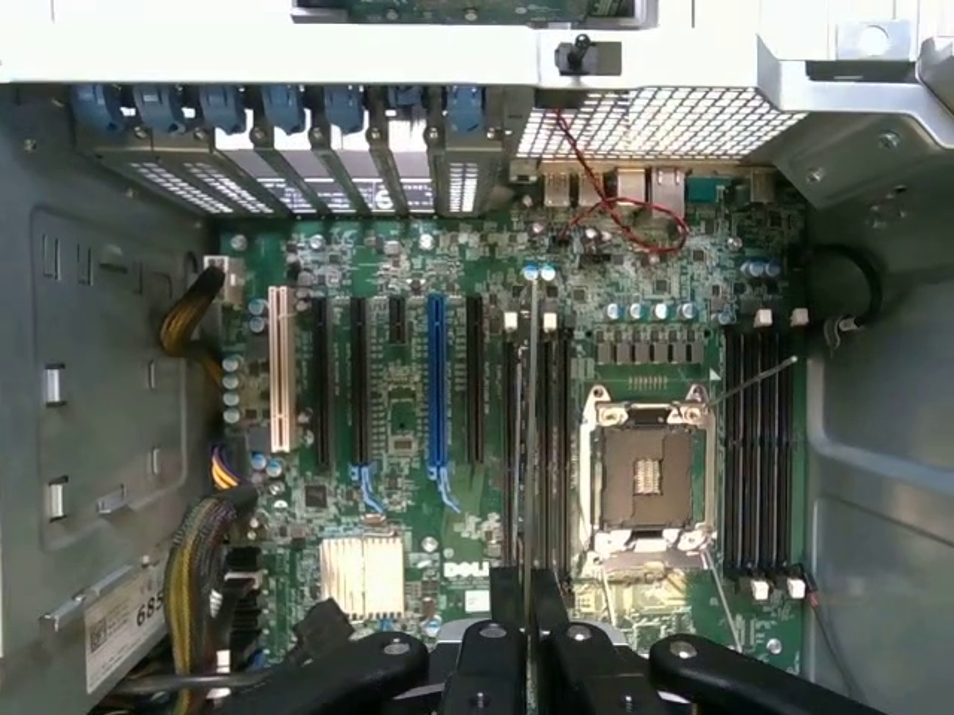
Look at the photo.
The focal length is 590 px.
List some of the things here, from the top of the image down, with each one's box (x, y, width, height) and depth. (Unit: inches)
1. blue plastic clip: [72, 83, 56, 51]; 7.5 in
2. blue plastic clip: [262, 85, 44, 49]; 7.6 in
3. blue plastic clip: [133, 85, 55, 49]; 7.5 in
4. blue plastic clip: [198, 85, 49, 49]; 7.6 in
5. blue plastic clip: [446, 85, 38, 49]; 7.7 in
6. blue plastic clip: [388, 85, 35, 24]; 7.8 in
7. blue plastic clip: [325, 86, 39, 50]; 7.6 in
8. red wire: [556, 110, 134, 145]; 12.0 in
9. green motherboard: [221, 177, 584, 495]; 12.6 in
10. black yellow cable bundle: [159, 265, 66, 119]; 9.7 in
11. white expansion slot: [268, 286, 29, 167]; 11.9 in
12. black memory slot: [465, 295, 21, 168]; 12.3 in
13. blue expansion slot: [426, 295, 33, 217]; 12.3 in
14. black memory slot: [350, 296, 20, 170]; 12.2 in
15. black memory slot: [312, 298, 22, 171]; 12.2 in
16. black memory slot: [741, 332, 19, 241]; 12.8 in
17. black memory slot: [777, 335, 18, 236]; 12.9 in
18. black memory slot: [501, 340, 18, 226]; 12.5 in
19. blue plastic clip: [350, 465, 35, 49]; 12.2 in
20. black yellow cable bundle: [164, 486, 94, 229]; 9.3 in

